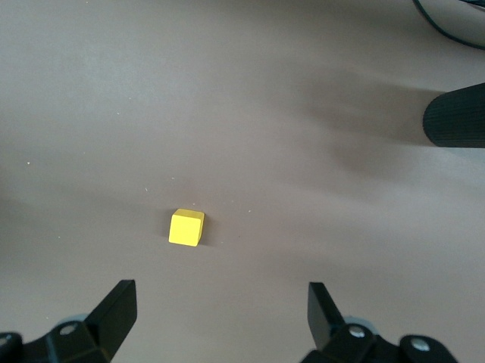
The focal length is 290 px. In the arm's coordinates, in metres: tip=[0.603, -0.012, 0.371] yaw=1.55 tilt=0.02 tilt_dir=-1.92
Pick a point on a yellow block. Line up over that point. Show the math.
Yellow block: pixel (187, 222)
Spot straight below the gripper: (239, 192)
Error right in the picture ≈ -0.088 m
Error up in the picture ≈ -0.044 m
Picture right, in the arm's axes = (cos(yaw), sin(yaw)) = (cos(1.55), sin(1.55)) = (0.021, 1.000)
Picture up, in the arm's axes = (-sin(yaw), cos(yaw)) = (-1.000, 0.021)
Move = error right * picture right + error up * picture up = -0.088 * (0.021, 1.000) + (-0.044) * (-1.000, 0.021) = (0.042, -0.089) m
Target = tip + move = (0.603, -0.012) + (0.042, -0.089) = (0.645, -0.101) m
Distance to move = sqrt(0.042^2 + (-0.089)^2) = 0.098 m
Already lined up (within 0.02 m)? 0.098 >= 0.02, so no
